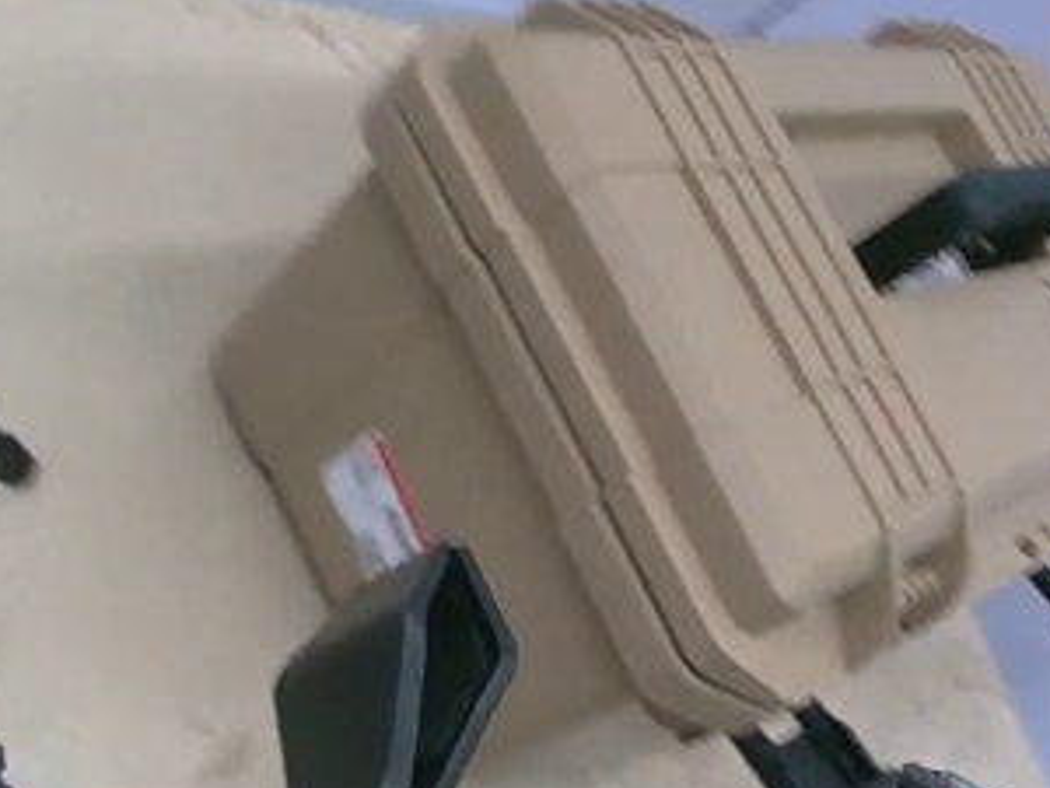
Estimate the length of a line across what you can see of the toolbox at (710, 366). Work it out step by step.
Physical size ≈ 24.1 cm
Edge pixels: (460, 29), (909, 633)
Apparent size = √((909 - 460)² + (633 - 29)²) = 753 px
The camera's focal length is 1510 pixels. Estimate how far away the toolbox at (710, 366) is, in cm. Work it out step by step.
Depth = focal length × physical size / apparent size = 1510 × 24.1 / 753 = 48.3 cm
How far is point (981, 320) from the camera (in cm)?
59.7
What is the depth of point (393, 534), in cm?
55.9
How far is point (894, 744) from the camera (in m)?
0.819
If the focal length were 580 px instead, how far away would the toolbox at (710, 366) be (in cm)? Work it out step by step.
Depth = focal length × physical size / apparent size = 580 × 24.1 / 753 = 18.6 cm
